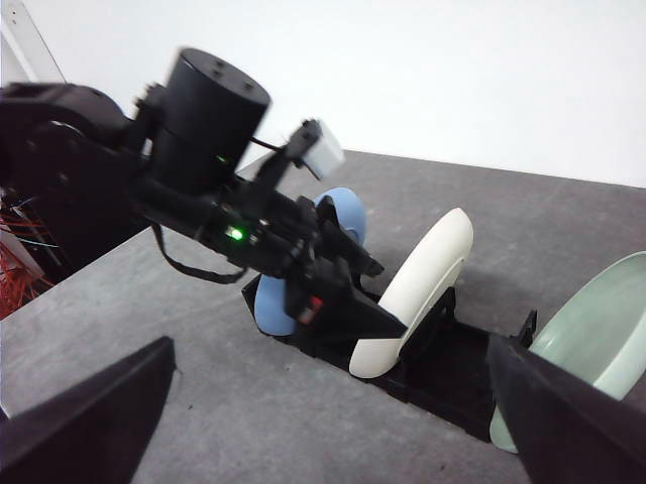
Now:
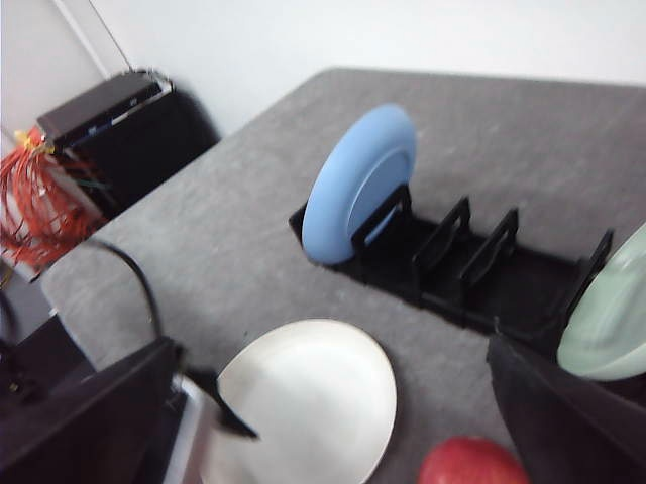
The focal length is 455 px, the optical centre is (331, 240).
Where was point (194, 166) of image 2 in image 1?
[149, 232]
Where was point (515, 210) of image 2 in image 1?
[453, 287]
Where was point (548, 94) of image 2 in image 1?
[484, 181]
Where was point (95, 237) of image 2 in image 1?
[38, 301]
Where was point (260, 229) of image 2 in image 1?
[213, 297]
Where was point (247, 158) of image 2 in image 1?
hidden
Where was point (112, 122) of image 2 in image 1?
hidden
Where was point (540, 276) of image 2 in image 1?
[476, 352]
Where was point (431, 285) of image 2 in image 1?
hidden
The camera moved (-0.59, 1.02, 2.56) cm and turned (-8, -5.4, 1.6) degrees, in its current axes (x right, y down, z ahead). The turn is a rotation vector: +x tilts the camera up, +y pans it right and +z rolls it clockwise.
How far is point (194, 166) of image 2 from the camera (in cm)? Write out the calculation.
In image 1: (149, 232)
Lens distortion: small
With the camera's turn undone = (149, 232) rotated by (8, 5.4, -1.6) degrees = (194, 174)
Disparity in y = 174 - 166 = 8 px, too small to triangulate
Depth by eye ≈ 94.2 cm
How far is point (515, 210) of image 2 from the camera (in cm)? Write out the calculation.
In image 1: (453, 287)
Lens distortion: small
With the camera's turn undone = (453, 287) rotated by (8, 5.4, -1.6) degrees = (500, 220)
Disparity in x = 500 - 515 = -15 px
Pixels from centre = 500 - 331 = 169 px
Depth = (focal length · move right - pixels from centre · move ahead) / disparity = (455 · (-0.59) - 169 · 2.56) / (-15) = (-268.45 - 432.64) / (-15) = -701.09 / (-15) = 46.7 cm
